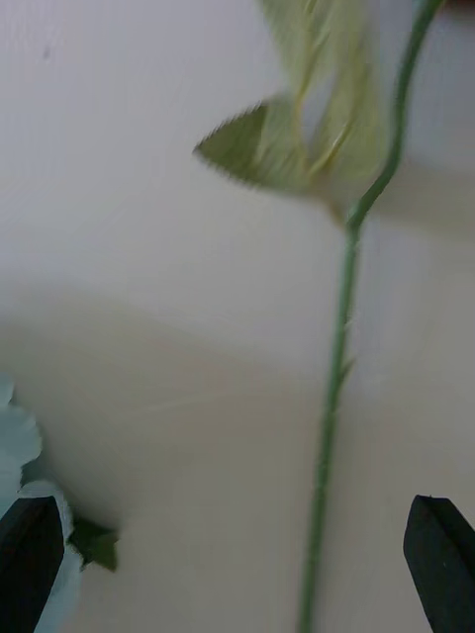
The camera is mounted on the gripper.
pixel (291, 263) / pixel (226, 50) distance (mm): 91
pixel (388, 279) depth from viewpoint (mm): 154
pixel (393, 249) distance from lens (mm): 153
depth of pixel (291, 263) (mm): 159
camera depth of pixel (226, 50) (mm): 157
